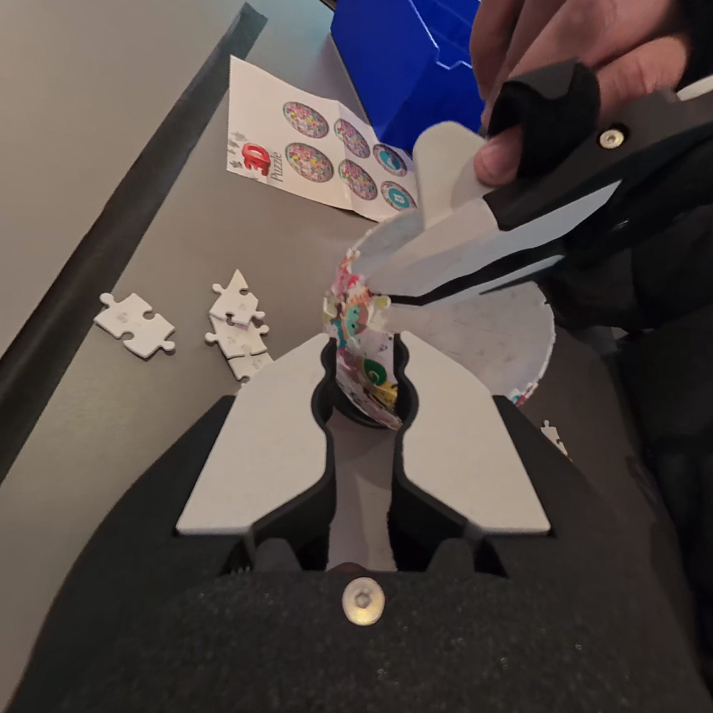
Of the two, pixel (x=242, y=407) and pixel (x=471, y=4), the one nearest the camera is pixel (x=242, y=407).
The 3D distance between pixel (x=195, y=261) and pixel (x=471, y=4) comes to 55 centimeters.
The estimated distance from pixel (x=601, y=189) to pixel (x=678, y=388) is 40 centimeters.
Seen from the camera, pixel (x=678, y=388) lies at a depth of 38 centimeters.
Going straight from pixel (x=324, y=241) to pixel (x=242, y=407) covers 22 centimeters.
Of pixel (x=688, y=611) and pixel (x=195, y=261), the more distant from the viewpoint is pixel (x=688, y=611).
